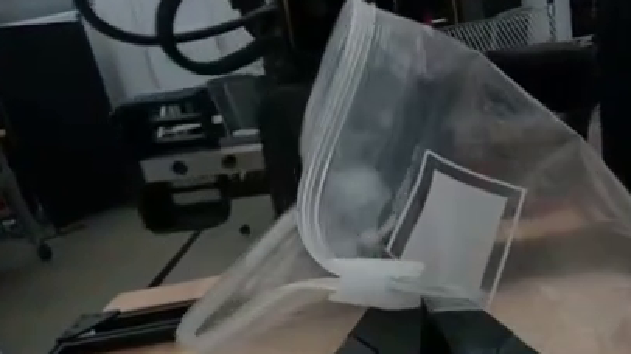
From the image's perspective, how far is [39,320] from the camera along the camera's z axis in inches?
110.61

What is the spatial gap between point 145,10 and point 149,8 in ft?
0.139

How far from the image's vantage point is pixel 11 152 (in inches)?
160.64

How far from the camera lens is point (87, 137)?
4.510 meters

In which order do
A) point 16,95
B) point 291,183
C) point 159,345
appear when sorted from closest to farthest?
1. point 291,183
2. point 159,345
3. point 16,95

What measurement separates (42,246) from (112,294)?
121.6 centimetres

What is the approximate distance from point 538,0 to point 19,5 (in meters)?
4.864

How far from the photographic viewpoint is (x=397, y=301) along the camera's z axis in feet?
0.279

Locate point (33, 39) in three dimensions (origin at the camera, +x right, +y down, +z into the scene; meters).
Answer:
(-2.206, -1.076, 4.306)

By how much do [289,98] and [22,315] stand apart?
3.292m

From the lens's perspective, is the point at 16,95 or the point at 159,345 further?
the point at 16,95

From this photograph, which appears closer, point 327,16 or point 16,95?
point 327,16

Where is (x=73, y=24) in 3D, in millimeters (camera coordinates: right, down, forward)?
(-1990, -1264, 4512)

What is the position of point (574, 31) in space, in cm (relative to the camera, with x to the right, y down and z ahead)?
(117.2, -66.0, 219.5)

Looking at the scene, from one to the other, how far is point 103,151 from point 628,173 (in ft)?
15.223

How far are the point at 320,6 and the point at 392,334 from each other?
15.7 cm

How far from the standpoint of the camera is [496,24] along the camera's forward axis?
2163 millimetres

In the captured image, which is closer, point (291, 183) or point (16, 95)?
point (291, 183)

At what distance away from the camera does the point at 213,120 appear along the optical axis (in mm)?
207

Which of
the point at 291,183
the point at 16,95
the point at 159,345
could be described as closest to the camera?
the point at 291,183

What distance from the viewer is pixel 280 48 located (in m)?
0.211

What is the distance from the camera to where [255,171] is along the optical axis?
20.6cm

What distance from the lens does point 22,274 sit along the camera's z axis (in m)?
3.638
